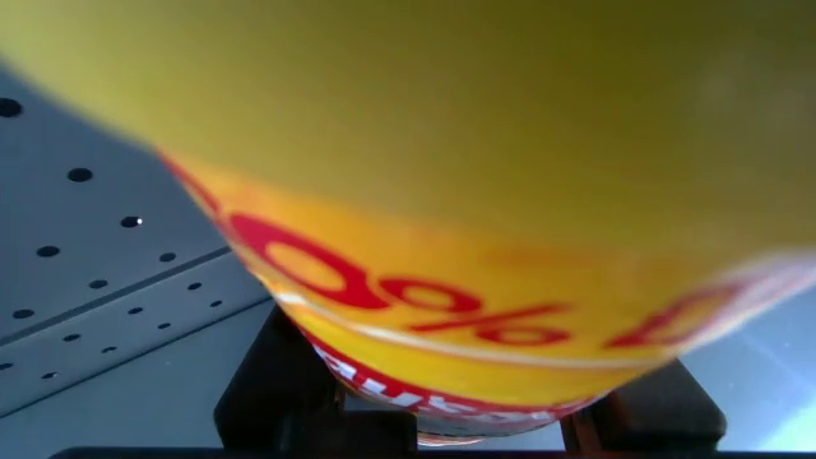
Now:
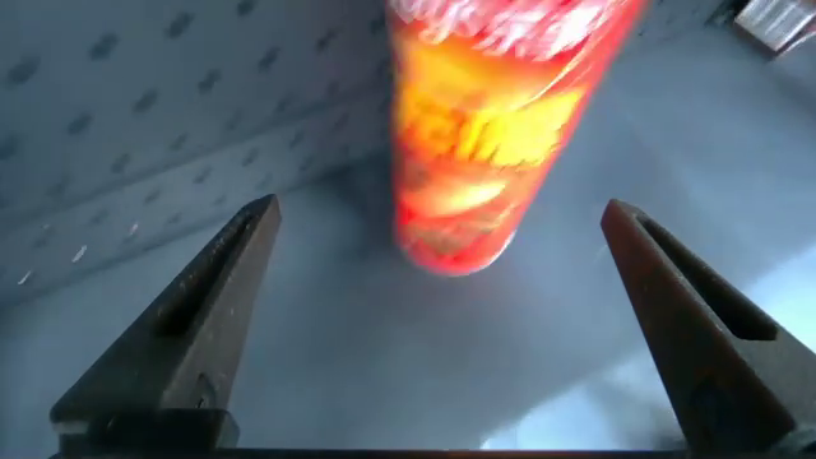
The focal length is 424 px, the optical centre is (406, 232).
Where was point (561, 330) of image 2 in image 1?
out of view
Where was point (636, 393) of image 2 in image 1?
out of view
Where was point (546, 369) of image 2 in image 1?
out of view
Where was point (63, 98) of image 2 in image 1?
out of view
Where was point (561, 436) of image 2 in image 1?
out of view
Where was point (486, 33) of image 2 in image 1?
moved
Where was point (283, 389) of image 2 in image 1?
out of view
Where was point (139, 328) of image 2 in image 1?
on the gripper
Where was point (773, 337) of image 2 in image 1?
on the gripper
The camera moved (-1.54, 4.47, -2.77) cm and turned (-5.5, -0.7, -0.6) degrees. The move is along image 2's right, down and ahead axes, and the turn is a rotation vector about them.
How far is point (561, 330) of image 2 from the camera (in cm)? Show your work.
Match in image 1: out of view, so can't triangulate
Depth by eye ≈ 20.0 cm
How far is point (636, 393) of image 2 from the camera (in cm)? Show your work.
Match in image 1: out of view, so can't triangulate
Depth by eye ≈ 19.0 cm
